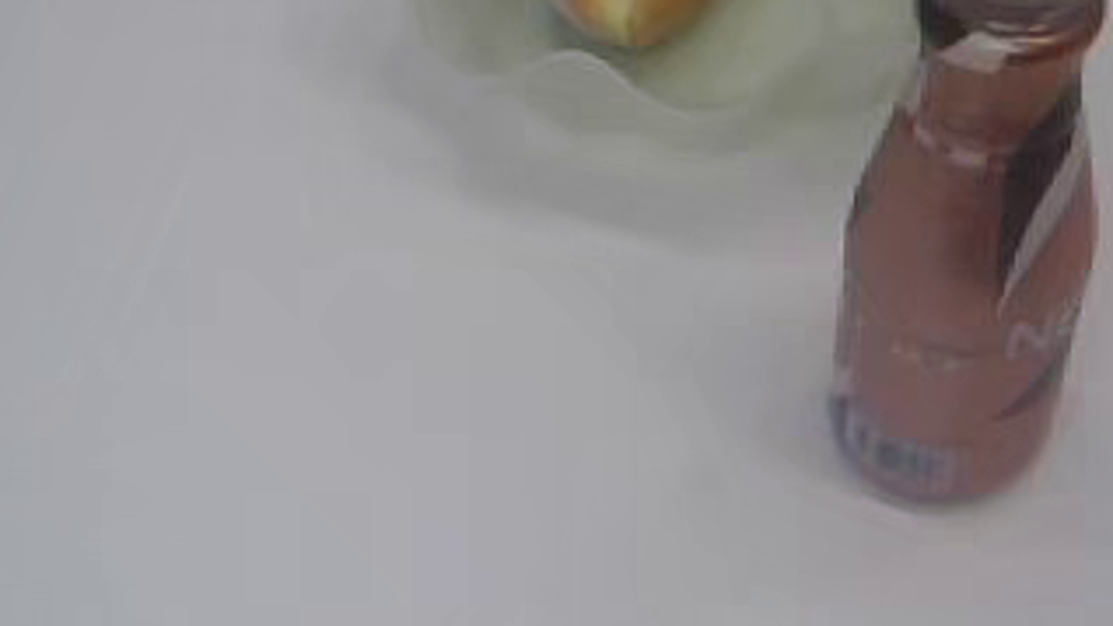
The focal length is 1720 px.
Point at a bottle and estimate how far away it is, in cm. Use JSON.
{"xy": [974, 197], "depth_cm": 35.5}
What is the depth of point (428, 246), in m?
0.491
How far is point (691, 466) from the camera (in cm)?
43.8
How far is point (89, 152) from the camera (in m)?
0.519
